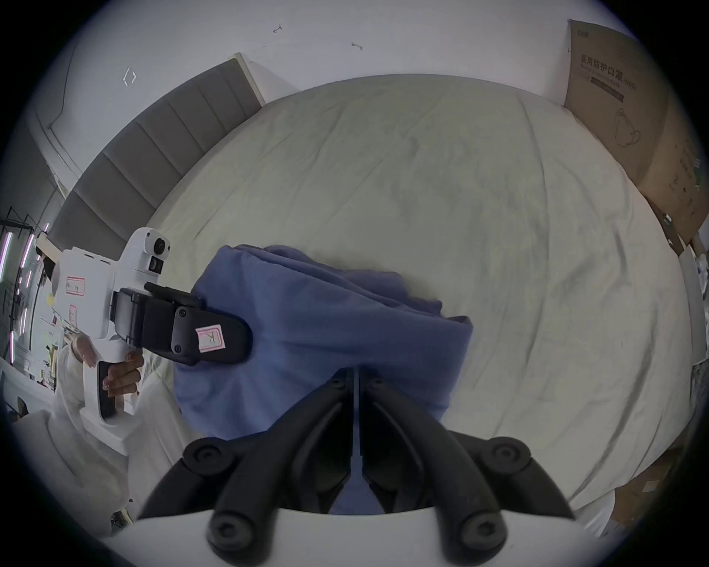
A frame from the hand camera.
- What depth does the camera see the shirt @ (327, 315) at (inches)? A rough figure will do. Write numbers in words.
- Five inches.
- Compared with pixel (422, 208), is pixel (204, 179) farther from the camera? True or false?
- True.
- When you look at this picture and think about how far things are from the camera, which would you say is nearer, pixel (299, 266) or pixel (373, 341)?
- Pixel (373, 341).
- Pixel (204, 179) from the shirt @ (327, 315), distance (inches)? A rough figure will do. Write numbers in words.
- Twenty-two inches.
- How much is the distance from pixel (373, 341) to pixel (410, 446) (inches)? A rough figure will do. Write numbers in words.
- Three inches.
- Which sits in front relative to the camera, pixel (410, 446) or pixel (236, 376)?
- Pixel (410, 446).
